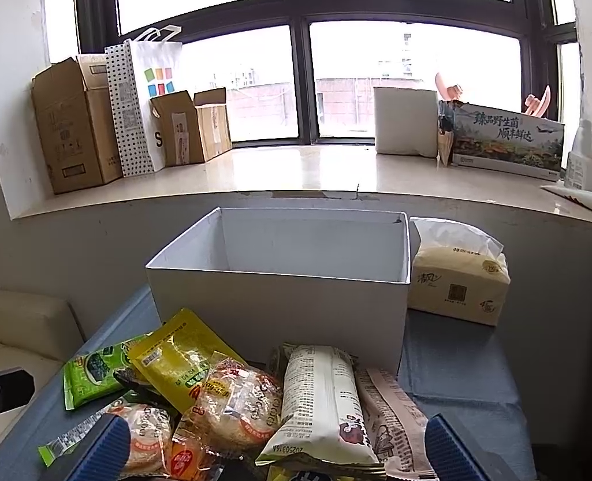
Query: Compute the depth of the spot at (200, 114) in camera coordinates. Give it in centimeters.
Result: approximately 90.8 cm
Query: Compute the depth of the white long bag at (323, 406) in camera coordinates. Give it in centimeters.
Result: approximately 21.4 cm
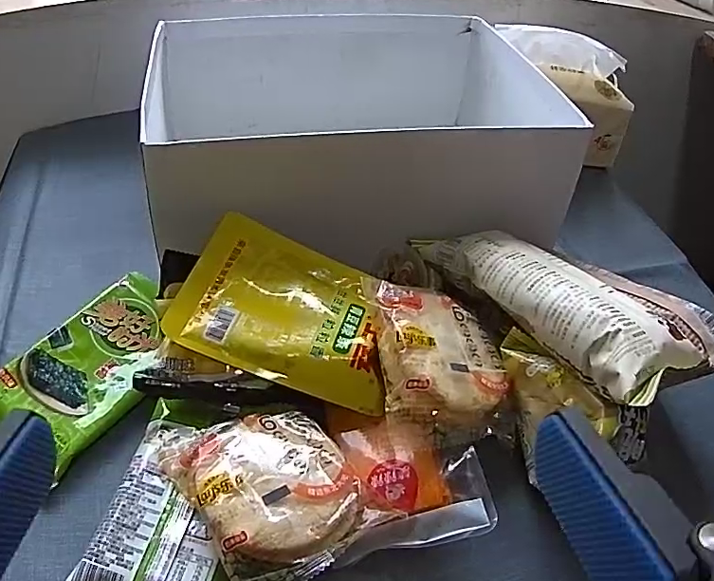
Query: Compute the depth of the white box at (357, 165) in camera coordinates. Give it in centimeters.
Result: approximately 33.1 cm
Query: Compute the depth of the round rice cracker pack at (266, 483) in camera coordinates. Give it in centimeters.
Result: approximately 25.8 cm
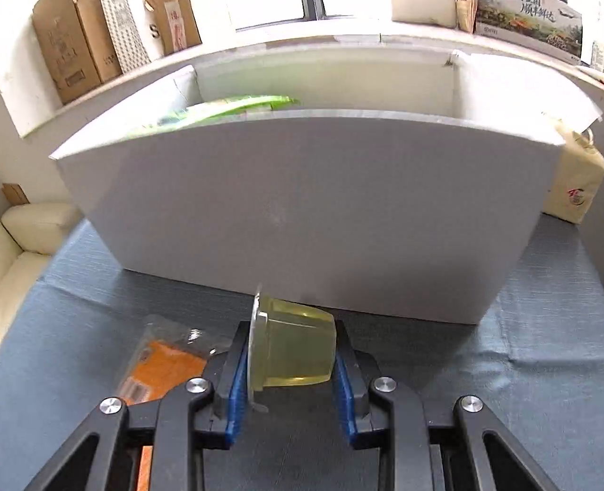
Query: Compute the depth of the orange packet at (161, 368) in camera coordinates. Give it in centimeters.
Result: approximately 14.3 cm
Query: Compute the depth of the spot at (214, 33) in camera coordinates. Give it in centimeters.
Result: approximately 61.2 cm
